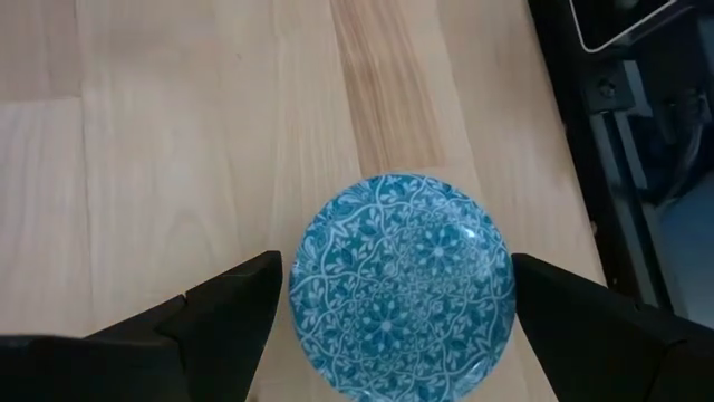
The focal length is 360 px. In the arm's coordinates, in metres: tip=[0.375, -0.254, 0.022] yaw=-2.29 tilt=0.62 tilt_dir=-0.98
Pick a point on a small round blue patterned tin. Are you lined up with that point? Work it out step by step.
Small round blue patterned tin: pixel (403, 292)
Going straight down, the gripper lands at: (393, 267)
Error right in the picture ~ 0.000 m
Error up in the picture ~ -0.007 m
Picture right, in the arm's axes = (cos(yaw), sin(yaw)) = (cos(-2.29), sin(-2.29)) = (-0.659, -0.752)
Picture up, in the arm's axes = (-sin(yaw), cos(yaw)) = (0.752, -0.659)
Move = error right * picture right + error up * picture up = 0.000 * (-0.659, -0.752) + (-0.007) * (0.752, -0.659) = (-0.005, 0.005) m
Target = tip + move = (0.375, -0.254) + (-0.005, 0.005) = (0.370, -0.249) m
Length of the move = sqrt((-0.005)**2 + 0.005**2) = 0.007 m
Lined up (within 0.02 m)? 0.007 < 0.02, so yes
